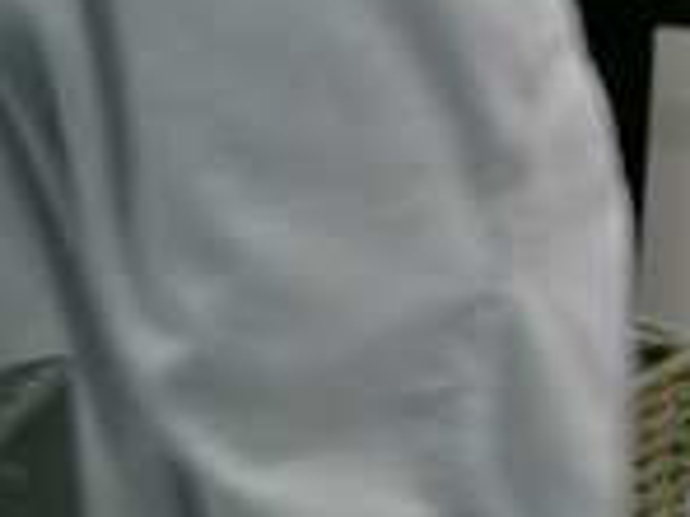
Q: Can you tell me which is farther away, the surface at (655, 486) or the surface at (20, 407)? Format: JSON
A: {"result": "surface at (655, 486)"}
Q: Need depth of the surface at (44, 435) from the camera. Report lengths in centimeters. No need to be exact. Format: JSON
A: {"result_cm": 9}
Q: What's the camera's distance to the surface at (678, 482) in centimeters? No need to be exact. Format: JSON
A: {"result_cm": 37}
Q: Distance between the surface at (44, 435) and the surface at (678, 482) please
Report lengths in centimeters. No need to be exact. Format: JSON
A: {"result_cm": 32}
